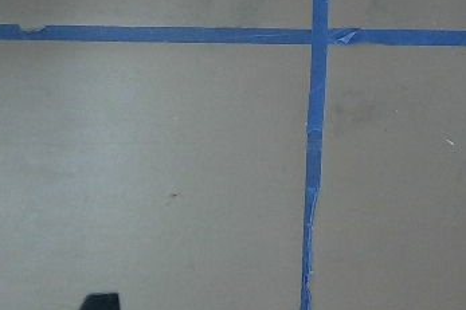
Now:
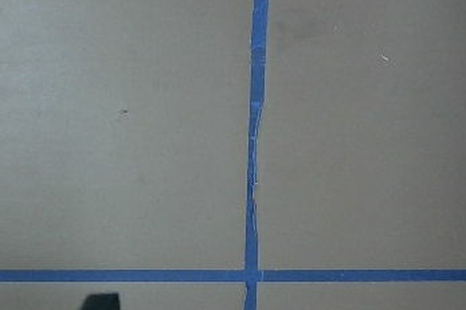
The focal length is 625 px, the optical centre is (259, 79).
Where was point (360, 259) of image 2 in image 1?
out of view
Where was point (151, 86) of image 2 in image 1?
[201, 170]
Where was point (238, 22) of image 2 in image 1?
[293, 104]
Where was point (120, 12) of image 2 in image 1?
[170, 95]
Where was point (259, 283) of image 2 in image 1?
out of view
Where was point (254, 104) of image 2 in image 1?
[310, 189]
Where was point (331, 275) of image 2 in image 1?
out of view
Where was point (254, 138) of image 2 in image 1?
[309, 225]
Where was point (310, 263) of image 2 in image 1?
out of view
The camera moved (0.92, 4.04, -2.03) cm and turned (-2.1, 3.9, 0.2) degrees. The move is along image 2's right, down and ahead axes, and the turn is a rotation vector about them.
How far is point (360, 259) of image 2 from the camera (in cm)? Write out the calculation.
In image 1: out of view, so can't triangulate
Estimated depth ≈ 46.9 cm
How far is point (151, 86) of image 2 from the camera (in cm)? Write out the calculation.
In image 1: (201, 170)
Lens distortion: small
Without the rotation = (201, 170) rotated by (2.1, -3.9, -0.2) degrees = (158, 148)
Shift in y = 148 − 86 = 62 px
Pixels from centre = 148 − 79 = 69 px
Depth = (focal length × move down − pixels from centre × move ahead) ÷ shift = (625 × 4.04 − 69 × (-2.03)) ÷ 62 = (2525 − (-140.07)) ÷ 62 = 2665.07 ÷ 62 = 43.0 cm
